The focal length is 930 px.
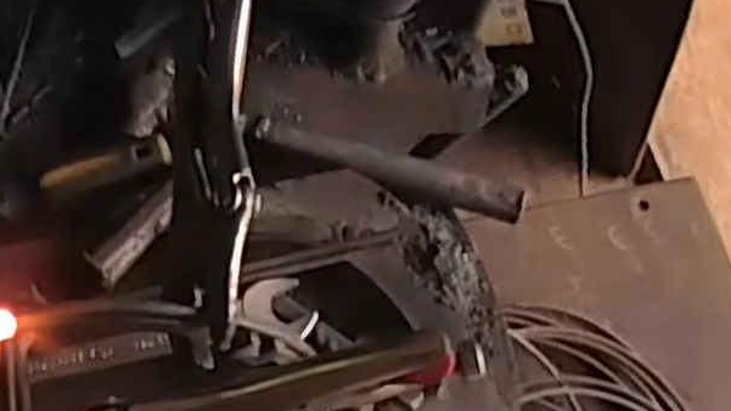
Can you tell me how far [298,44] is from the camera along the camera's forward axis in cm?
60.7

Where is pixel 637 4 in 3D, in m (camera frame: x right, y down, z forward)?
(0.357, -0.268, 1.324)

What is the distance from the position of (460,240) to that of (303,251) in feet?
0.31

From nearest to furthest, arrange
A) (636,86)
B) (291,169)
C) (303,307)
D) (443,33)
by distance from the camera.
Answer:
1. (303,307)
2. (291,169)
3. (443,33)
4. (636,86)

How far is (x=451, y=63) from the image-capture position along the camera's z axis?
0.61 meters

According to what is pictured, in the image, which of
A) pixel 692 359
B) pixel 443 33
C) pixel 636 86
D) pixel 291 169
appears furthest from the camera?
pixel 636 86

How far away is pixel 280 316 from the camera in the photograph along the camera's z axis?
466 mm

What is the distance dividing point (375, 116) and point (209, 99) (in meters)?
0.18

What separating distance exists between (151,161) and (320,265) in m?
0.12

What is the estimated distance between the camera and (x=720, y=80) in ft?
5.13

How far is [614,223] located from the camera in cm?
87.1

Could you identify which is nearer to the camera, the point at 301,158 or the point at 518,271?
the point at 301,158

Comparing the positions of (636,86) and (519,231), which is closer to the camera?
(519,231)

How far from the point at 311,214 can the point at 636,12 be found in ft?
3.09

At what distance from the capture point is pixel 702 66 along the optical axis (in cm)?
155.5

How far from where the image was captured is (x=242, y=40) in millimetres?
437

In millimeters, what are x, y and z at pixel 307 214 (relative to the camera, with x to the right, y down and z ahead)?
(-33, 5, 510)

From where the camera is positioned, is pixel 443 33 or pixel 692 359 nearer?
pixel 443 33

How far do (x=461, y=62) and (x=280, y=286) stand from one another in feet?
0.73

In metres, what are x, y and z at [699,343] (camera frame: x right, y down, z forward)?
(0.275, 0.116, 0.829)

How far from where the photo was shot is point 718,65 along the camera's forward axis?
1564 mm

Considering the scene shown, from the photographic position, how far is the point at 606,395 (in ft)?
2.65

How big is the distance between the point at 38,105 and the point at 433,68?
0.25 metres
